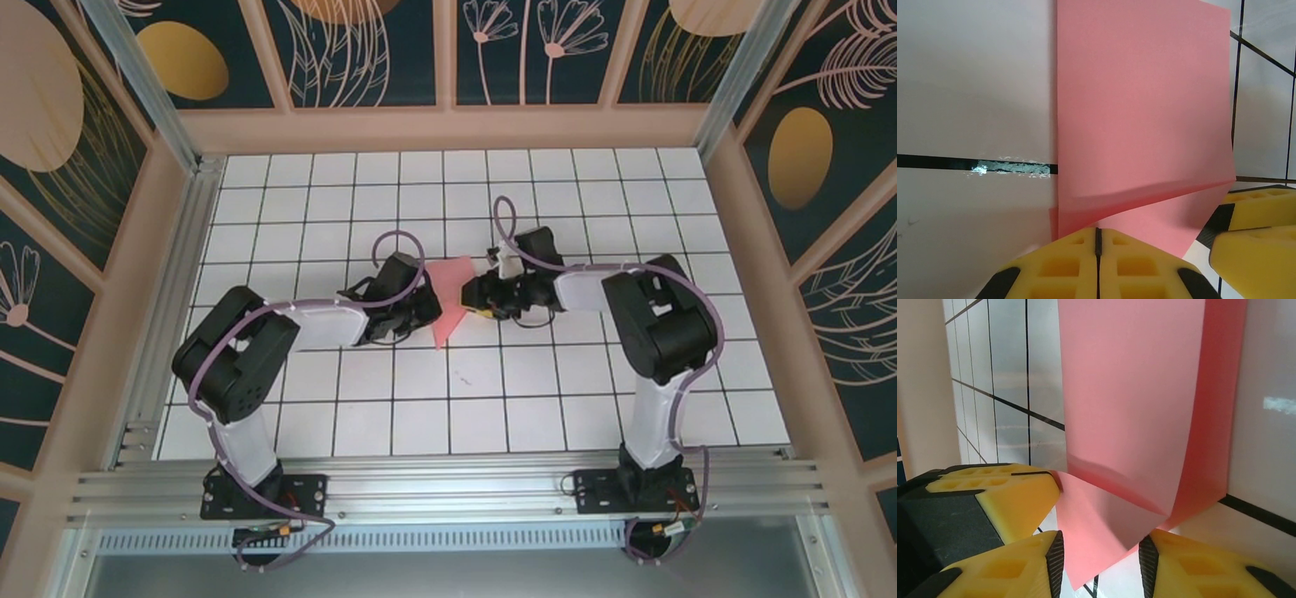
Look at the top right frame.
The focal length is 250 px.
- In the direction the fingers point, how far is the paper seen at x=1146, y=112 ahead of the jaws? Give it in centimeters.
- Approx. 5.3 cm.
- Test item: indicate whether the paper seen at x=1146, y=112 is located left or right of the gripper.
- Right.
